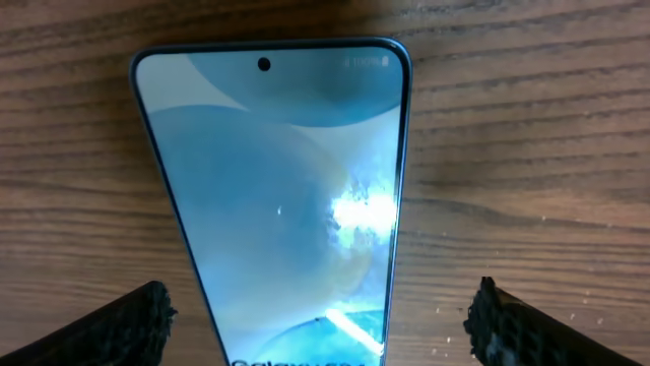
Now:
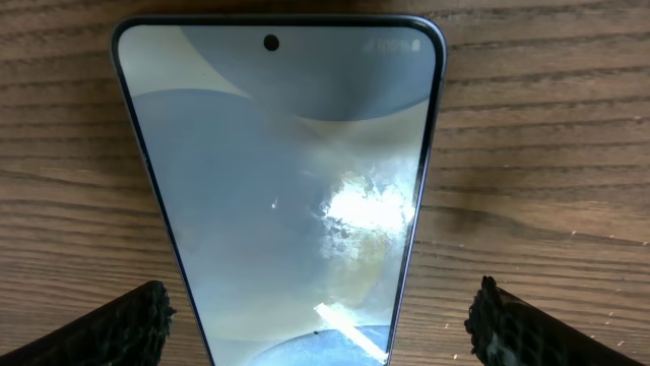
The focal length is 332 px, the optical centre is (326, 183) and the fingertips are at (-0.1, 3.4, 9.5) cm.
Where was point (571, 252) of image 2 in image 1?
[543, 236]
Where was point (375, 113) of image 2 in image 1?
[356, 119]
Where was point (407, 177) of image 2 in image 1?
[388, 174]
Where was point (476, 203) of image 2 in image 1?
[454, 195]
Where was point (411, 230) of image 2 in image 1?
[395, 224]
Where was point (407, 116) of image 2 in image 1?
[383, 120]
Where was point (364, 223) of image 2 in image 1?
[353, 217]
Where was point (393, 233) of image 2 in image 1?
[379, 227]
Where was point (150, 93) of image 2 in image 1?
[165, 109]
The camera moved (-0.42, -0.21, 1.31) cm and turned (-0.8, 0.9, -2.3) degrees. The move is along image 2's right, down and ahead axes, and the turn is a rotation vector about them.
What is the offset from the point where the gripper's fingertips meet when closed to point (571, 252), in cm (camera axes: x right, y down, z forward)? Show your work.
Same point in image 1: (543, 236)
Lens distortion: small
With the camera's turn undone = (543, 236) rotated by (0.8, -0.9, 2.3) degrees = (533, 239)
Parallax in x = 533 - 571 = -38 px
Pixels from centre = 533 - 326 = 207 px
Depth = (focal length * move right - pixels from centre * move ahead) / parallax = (332 * (-0.42) - 207 * 1.31) / (-38) = (-139.44 - 271.17) / (-38) = -410.61 / (-38) = 10.8 cm
Right of the camera = (x - centre x) * depth / focal length = (571 - 326) * 10.8 / 332 = 8.0 cm
Down from the camera = (y - centre y) * depth / focal length = (252 - 183) * 10.8 / 332 = 2.2 cm
From the fingertips = (right, down, depth) - fingertips = (8.0, 2.2, 10.8) - (-0.1, 3.4, 9.5) = (8.1, -1.2, 1.3) cm
Between the fingers? no
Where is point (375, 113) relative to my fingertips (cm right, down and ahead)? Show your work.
Same point in image 1: (356, 119)
Lens distortion: small
With the camera's turn undone = (356, 119) rotated by (0.8, -0.9, 2.3) degrees = (353, 115)
Parallax in x = 353 - 375 = -22 px
Pixels from centre = 353 - 326 = 27 px
Depth = (focal length * move right - pixels from centre * move ahead) / parallax = (332 * (-0.42) - 27 * 1.31) / (-22) = (-139.44 - 35.37) / (-22) = -174.81 / (-22) = 7.9 cm
Right of the camera = (x - centre x) * depth / focal length = (375 - 326) * 7.9 / 332 = 1.2 cm
Down from the camera = (y - centre y) * depth / focal length = (113 - 183) * 7.9 / 332 = -1.7 cm
From the fingertips = (right, down, depth) - fingertips = (1.2, -1.7, 7.9) - (-0.1, 3.4, 9.5) = (1.3, -5.1, -1.6) cm
Between the fingers? no
